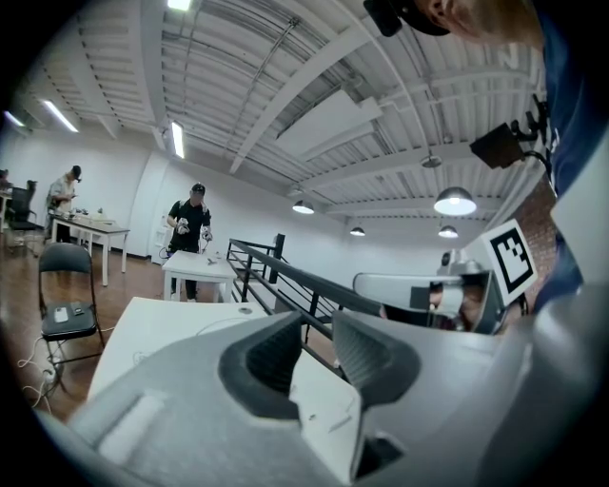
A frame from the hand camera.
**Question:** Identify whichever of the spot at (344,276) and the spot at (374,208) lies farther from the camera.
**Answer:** It's the spot at (344,276).

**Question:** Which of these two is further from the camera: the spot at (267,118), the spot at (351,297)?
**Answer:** My answer is the spot at (267,118).

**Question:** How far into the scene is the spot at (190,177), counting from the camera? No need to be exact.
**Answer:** About 9 ft from the camera.

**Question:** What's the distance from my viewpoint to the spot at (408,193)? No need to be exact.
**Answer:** I'd estimate 10 ft.

